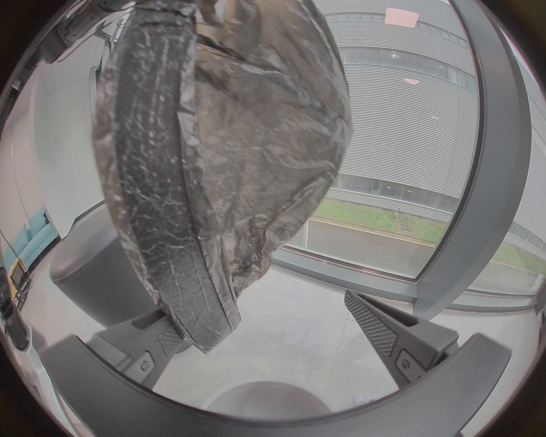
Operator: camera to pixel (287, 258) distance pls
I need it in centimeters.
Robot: 64.7 cm
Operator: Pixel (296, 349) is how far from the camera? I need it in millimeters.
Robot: 356 mm
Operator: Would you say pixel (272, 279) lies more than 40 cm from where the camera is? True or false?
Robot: true
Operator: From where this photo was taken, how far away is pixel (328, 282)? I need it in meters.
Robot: 0.562 m
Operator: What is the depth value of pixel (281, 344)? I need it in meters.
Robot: 0.372 m
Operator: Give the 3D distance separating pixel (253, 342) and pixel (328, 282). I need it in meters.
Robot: 0.368 m
